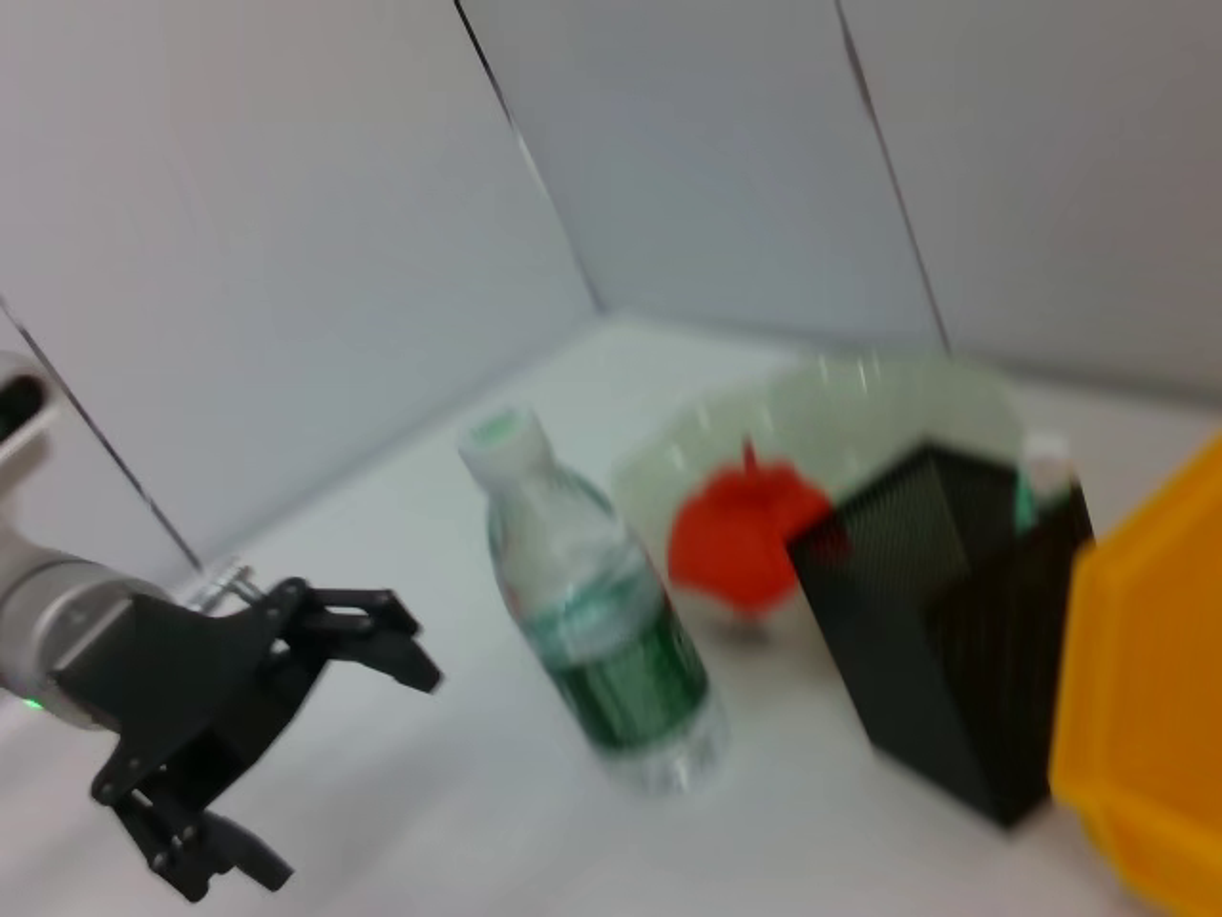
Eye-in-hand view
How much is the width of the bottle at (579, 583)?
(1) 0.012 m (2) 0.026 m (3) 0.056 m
(3) 0.056 m
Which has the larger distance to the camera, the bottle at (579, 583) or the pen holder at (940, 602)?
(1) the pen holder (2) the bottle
(2) the bottle
